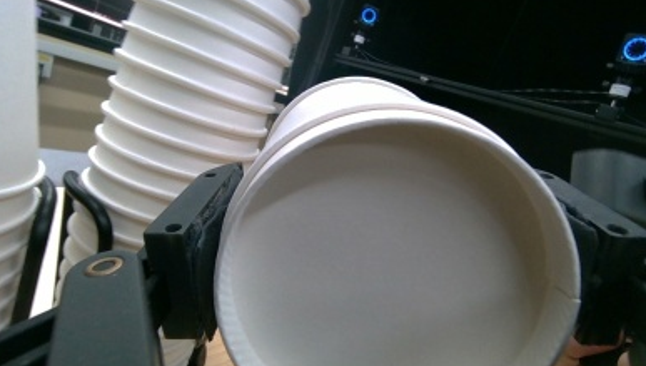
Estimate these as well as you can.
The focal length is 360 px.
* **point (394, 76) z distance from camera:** 1289 mm.
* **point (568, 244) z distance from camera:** 71 mm.
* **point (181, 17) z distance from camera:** 166 mm.
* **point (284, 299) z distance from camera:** 81 mm.
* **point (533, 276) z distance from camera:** 78 mm.
